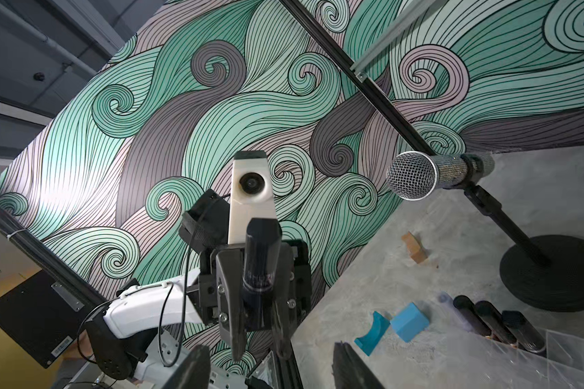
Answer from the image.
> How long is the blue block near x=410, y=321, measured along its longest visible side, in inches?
Around 2.1 in.
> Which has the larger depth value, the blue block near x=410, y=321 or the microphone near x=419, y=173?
The blue block.
